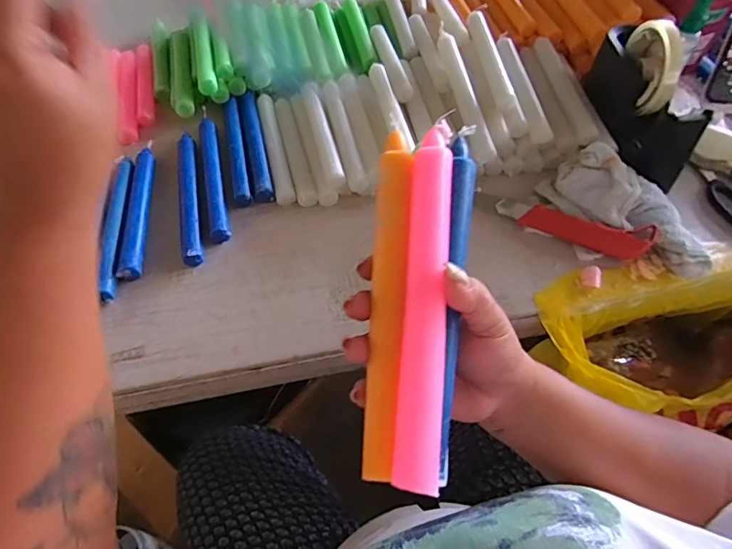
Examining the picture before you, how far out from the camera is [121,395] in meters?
0.42

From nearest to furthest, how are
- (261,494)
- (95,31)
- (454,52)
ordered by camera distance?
(261,494)
(454,52)
(95,31)

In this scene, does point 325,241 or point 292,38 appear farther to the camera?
point 292,38

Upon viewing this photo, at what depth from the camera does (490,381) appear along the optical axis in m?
0.30

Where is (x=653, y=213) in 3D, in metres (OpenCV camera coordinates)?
(0.287, -0.062, 0.503)

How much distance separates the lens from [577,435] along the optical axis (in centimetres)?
31.7

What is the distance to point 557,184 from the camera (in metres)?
0.53

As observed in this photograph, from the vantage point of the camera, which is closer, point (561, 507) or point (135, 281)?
point (561, 507)

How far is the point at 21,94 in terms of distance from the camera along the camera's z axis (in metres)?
0.19

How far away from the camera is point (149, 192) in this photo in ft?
1.76

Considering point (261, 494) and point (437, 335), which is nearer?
point (437, 335)

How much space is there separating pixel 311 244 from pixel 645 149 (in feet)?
1.37

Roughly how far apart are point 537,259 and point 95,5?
93.3 cm

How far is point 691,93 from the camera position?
64.5cm

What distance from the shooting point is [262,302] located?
0.47 meters

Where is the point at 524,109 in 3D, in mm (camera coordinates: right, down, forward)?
(177, -186, 556)

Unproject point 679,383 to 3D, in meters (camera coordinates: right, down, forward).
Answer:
(0.385, 0.135, 0.620)

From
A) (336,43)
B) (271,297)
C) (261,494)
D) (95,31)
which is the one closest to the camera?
(271,297)

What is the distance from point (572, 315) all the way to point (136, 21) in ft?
2.95

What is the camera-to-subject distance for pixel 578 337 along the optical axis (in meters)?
0.48

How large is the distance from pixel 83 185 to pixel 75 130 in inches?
1.05

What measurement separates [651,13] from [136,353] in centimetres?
70.3
